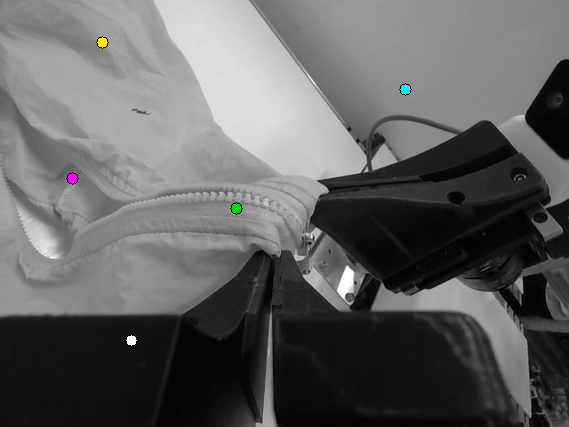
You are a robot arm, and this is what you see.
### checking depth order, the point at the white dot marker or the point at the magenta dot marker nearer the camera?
point at the white dot marker

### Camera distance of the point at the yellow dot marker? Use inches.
13.3

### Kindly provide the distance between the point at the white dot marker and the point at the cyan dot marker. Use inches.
29.2

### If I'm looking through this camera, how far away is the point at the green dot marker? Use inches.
5.5

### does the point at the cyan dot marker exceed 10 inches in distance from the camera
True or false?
true

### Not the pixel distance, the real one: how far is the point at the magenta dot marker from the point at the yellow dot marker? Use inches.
5.7

